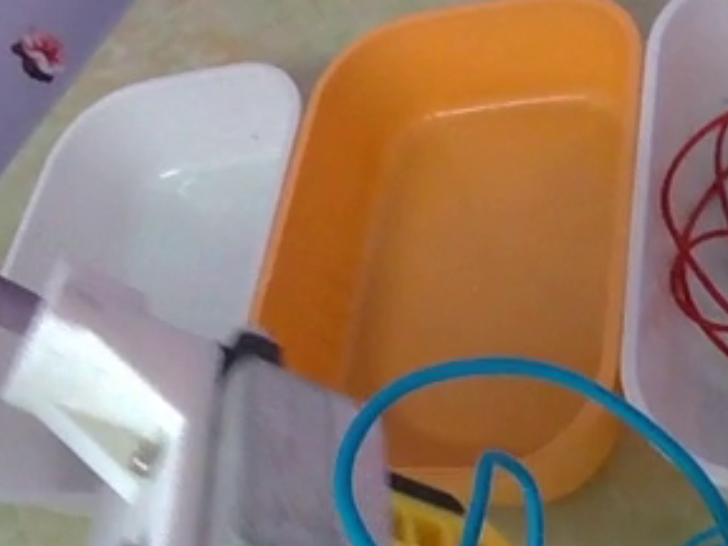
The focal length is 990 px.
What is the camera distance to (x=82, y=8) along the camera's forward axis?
792 millimetres

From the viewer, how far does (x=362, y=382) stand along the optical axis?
1.542 ft

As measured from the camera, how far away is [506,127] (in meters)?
0.513

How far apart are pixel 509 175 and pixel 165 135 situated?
0.211 meters

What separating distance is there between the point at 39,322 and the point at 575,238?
344 mm

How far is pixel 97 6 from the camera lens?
0.801 m

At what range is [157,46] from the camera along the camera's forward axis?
0.695 metres

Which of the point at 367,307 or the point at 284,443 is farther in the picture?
the point at 367,307

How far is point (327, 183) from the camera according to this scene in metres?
0.491

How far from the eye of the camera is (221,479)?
0.438ft

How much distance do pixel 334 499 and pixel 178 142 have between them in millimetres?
478

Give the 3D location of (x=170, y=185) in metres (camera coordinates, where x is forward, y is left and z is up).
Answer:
(0.601, 0.116, 0.052)

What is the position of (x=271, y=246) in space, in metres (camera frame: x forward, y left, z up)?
(0.454, 0.042, 0.012)

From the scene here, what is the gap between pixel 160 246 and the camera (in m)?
0.581

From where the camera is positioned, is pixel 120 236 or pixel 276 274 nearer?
pixel 276 274

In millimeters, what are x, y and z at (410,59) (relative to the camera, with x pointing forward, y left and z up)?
(511, -25, 109)

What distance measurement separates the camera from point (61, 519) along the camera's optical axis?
1.667 ft

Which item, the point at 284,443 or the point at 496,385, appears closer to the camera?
the point at 284,443

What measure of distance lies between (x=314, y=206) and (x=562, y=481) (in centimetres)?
18.3

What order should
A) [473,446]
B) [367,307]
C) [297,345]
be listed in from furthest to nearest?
1. [367,307]
2. [297,345]
3. [473,446]

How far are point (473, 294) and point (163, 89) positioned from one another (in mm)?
220

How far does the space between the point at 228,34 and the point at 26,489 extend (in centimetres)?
33.4

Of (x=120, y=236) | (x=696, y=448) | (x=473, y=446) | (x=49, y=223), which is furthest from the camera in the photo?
(x=120, y=236)
